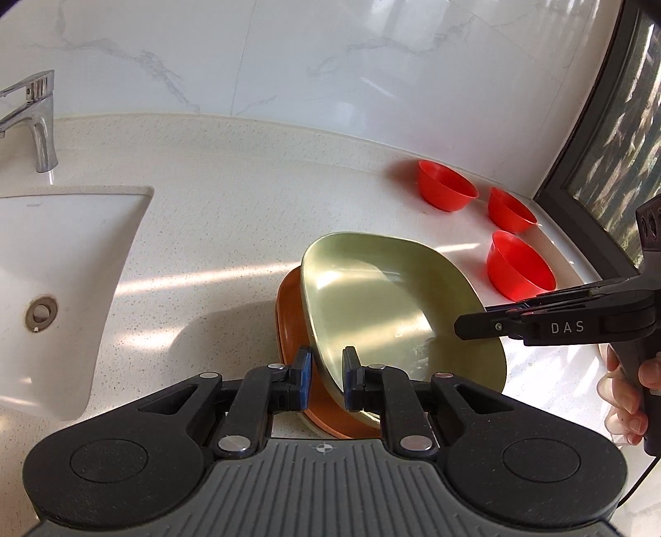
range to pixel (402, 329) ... 0.198 m.
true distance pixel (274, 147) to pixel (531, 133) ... 0.521 m.
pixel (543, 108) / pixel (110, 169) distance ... 0.769 m.
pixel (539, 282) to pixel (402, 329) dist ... 0.299 m.
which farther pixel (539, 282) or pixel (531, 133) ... Pixel (531, 133).
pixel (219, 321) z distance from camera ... 0.213 m.
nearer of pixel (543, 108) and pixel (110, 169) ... Pixel (110, 169).
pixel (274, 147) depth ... 0.416 m.
